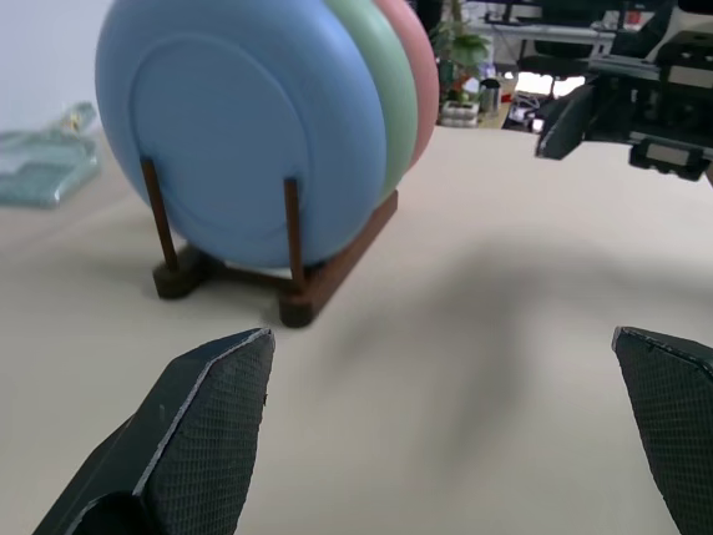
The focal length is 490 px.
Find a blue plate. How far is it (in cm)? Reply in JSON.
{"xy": [244, 130], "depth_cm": 27.5}
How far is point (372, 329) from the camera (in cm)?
31.6
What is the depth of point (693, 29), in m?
0.227
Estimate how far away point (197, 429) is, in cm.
6.7
